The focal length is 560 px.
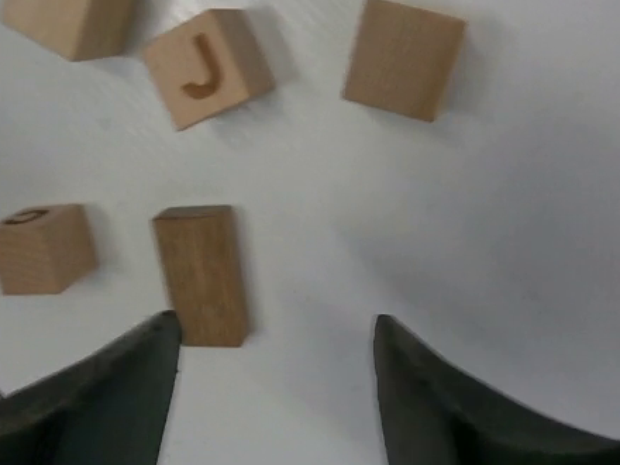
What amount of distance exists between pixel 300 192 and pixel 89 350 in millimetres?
139

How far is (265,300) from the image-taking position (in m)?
0.237

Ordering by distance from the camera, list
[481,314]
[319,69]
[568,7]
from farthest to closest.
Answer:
[481,314]
[319,69]
[568,7]

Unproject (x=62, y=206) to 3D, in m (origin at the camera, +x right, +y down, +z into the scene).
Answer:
(-0.108, -0.011, 0.239)

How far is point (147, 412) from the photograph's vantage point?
0.116m

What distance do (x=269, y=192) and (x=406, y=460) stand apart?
0.447 ft

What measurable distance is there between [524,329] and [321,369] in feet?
0.284

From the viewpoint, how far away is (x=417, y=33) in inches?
6.35

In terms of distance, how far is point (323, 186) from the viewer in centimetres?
21.4

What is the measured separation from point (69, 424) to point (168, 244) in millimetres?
146

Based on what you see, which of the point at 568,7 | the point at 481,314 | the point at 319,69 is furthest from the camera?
the point at 481,314

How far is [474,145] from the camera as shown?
0.647 feet

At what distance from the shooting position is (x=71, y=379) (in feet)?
0.307

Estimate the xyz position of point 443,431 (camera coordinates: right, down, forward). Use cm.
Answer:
(1.8, 2.7, 7.5)

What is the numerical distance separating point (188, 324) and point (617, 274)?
0.168 meters

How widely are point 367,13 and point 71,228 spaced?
0.491 ft

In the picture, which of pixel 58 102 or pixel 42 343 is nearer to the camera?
pixel 58 102

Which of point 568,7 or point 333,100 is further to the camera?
point 333,100

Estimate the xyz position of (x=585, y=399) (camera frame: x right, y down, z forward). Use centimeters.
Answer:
(11.2, 6.8, 22.3)

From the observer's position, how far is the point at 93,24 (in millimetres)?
186

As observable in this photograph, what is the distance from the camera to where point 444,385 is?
0.093 m

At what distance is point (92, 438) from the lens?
0.086m
